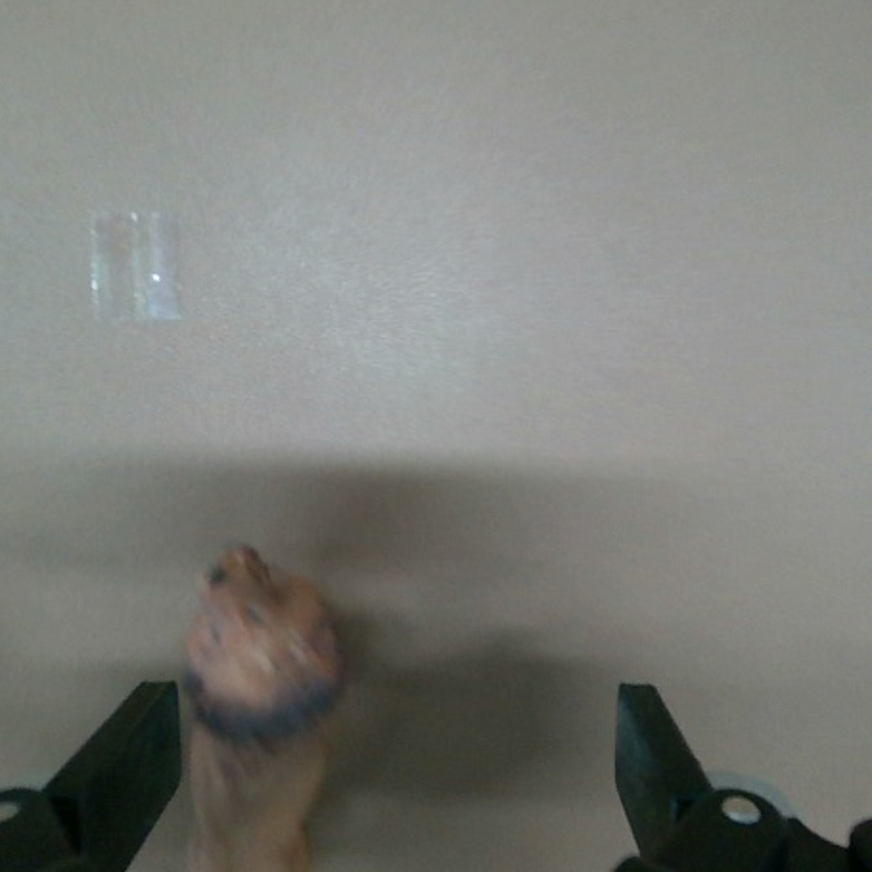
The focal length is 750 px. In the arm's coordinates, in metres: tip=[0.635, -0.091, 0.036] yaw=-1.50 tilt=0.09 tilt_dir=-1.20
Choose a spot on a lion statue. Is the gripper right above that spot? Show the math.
Lion statue: pixel (257, 692)
Going straight down, the gripper lands at: (397, 630)
Error right in the picture ≈ -0.027 m
Error up in the picture ≈ 0.012 m, ignoring height (the point only appears below the landing spot because of the viewpoint)
Picture right, in the arm's axes = (cos(yaw), sin(yaw)) = (cos(-1.50), sin(-1.50)) = (0.071, -0.997)
Picture up, in the arm's axes = (-sin(yaw), cos(yaw)) = (0.997, 0.071)
Move = error right × picture right + error up × picture up = -0.027 × (0.071, -0.997) + 0.012 × (0.997, 0.071) = (0.010, 0.028) m
Target = tip + move = (0.635, -0.091) + (0.010, 0.028) = (0.645, -0.063) m
Length of the move = √(0.010² + 0.028²) = 0.030 m
Lined up (within 0.02 m)? 0.030 ≥ 0.02, so no
